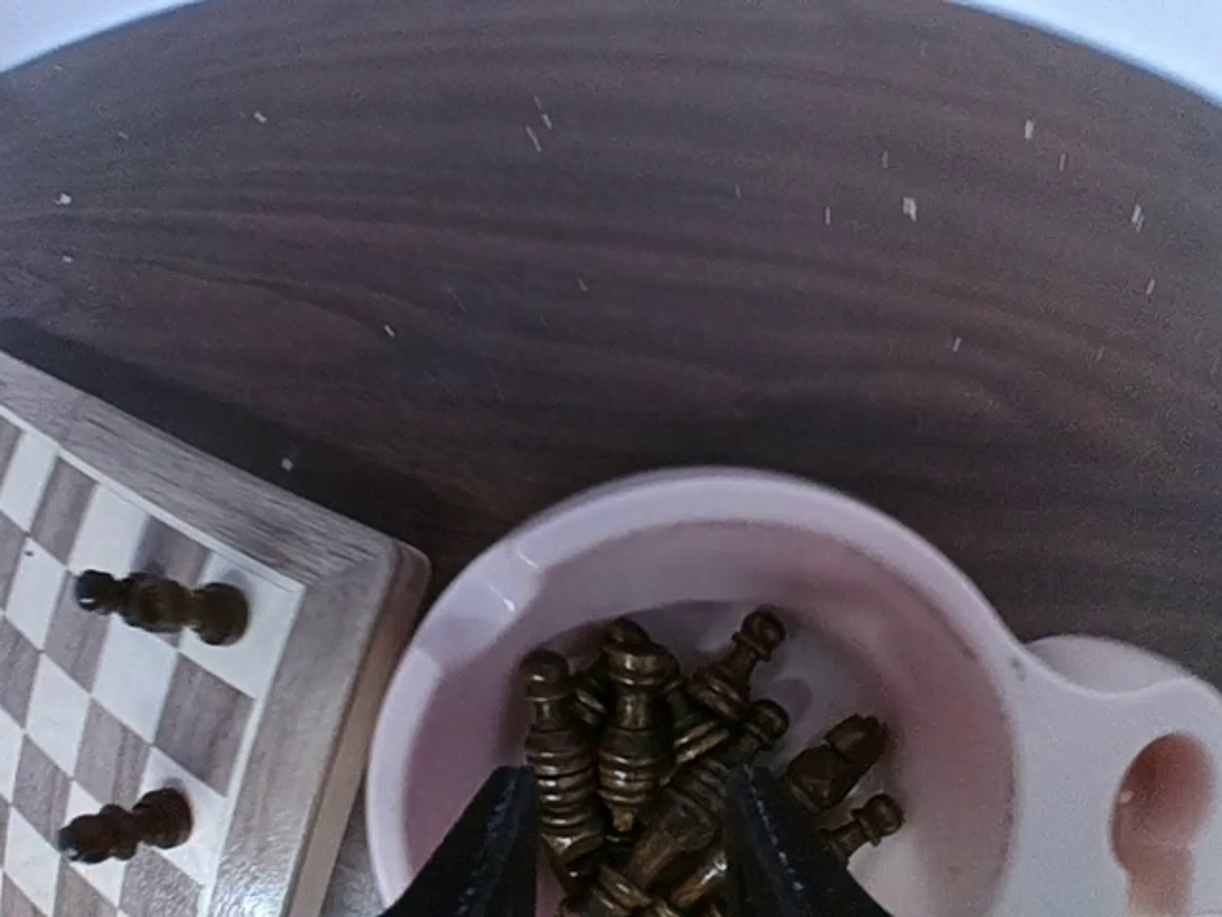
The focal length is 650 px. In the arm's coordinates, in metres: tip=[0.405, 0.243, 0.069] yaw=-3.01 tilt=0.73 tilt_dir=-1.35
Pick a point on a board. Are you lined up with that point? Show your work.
Board: at (117, 711)
Going straight down, the gripper lands at: (647, 756)
Offset right in the picture ≈ -0.154 m
Offset up in the picture ≈ -0.003 m
Picture right, in the arm's axes = (cos(yaw), sin(yaw)) = (cos(-3.01), sin(-3.01)) = (-0.991, -0.131)
Picture up, in the arm's axes = (-sin(yaw), cos(yaw)) = (0.131, -0.991)
Move = offset right × picture right + offset up × picture up = -0.154 × (-0.991, -0.131) + (-0.003) × (0.131, -0.991) = (0.152, 0.023) m
Target = tip + move = (0.405, 0.243) + (0.152, 0.023) = (0.557, 0.266) m
Length of the move = √(0.152² + 0.023²) = 0.154 m
Lined up (within 0.02 m)? 0.154 ≥ 0.02, so no
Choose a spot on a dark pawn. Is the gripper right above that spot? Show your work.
Dark pawn: at (121, 830)
Going straight down, the gripper lands at: (647, 756)
Offset right in the picture ≈ -0.125 m
Offset up in the picture ≈ -0.029 m
Picture right, in the arm's axes = (cos(yaw), sin(yaw)) = (cos(-3.01), sin(-3.01)) = (-0.991, -0.131)
Picture up, in the arm's axes = (-sin(yaw), cos(yaw)) = (0.131, -0.991)
Move = offset right × picture right + offset up × picture up = -0.125 × (-0.991, -0.131) + (-0.029) × (0.131, -0.991) = (0.120, 0.045) m
Target = tip + move = (0.405, 0.243) + (0.120, 0.045) = (0.525, 0.288) m
Length of the move = √(0.120² + 0.045²) = 0.128 m
Lined up (within 0.02 m)? 0.128 ≥ 0.02, so no
